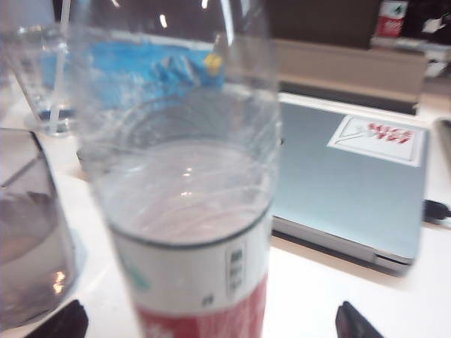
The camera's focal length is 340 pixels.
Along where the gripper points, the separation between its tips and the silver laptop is 18.0 cm.
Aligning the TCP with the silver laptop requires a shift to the right.
